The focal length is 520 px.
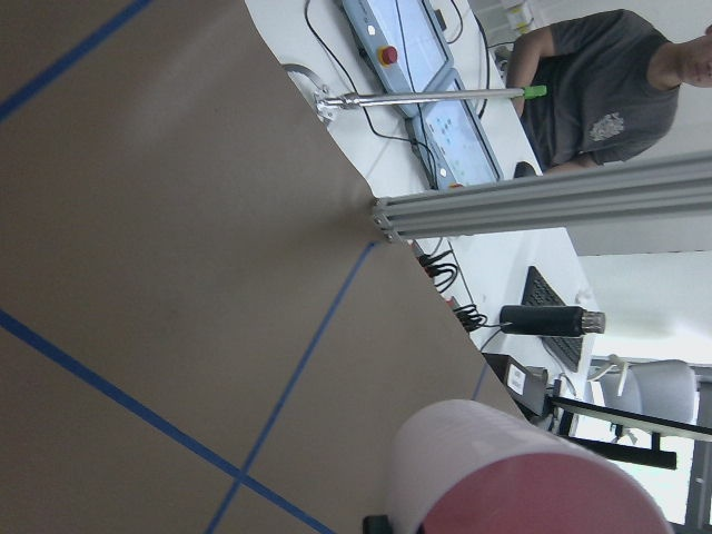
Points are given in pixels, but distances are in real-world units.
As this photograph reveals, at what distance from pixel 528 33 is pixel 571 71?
175mm

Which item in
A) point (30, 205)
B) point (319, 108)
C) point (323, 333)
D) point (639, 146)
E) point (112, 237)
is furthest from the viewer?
point (639, 146)

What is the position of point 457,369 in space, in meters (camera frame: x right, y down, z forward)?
(0.176, 0.174, 0.901)

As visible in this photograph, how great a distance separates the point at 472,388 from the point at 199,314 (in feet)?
1.895

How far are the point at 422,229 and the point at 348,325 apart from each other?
0.163 meters

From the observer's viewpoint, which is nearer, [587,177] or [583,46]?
[587,177]

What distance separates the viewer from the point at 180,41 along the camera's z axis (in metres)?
0.517

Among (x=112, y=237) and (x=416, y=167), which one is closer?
(x=112, y=237)

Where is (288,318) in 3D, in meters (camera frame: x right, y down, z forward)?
(-0.080, 0.058, 0.612)

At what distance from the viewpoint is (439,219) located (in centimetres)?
66.6

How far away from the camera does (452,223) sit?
66.4cm

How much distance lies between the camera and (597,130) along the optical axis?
1664mm

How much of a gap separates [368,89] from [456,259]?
40.0cm

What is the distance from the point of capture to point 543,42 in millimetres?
1569

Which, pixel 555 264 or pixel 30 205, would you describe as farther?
pixel 555 264

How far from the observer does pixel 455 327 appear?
897 millimetres

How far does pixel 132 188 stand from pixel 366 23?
0.541m

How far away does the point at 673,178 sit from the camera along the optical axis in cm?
48.5

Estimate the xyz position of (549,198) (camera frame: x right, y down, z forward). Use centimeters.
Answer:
(21.2, -7.9, 57.1)

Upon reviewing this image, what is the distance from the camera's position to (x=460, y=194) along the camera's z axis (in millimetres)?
637

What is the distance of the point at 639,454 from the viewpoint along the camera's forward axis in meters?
1.216

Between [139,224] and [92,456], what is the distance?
8.17 inches

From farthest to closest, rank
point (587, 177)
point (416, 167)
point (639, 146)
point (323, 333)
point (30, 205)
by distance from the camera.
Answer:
point (639, 146)
point (416, 167)
point (323, 333)
point (587, 177)
point (30, 205)
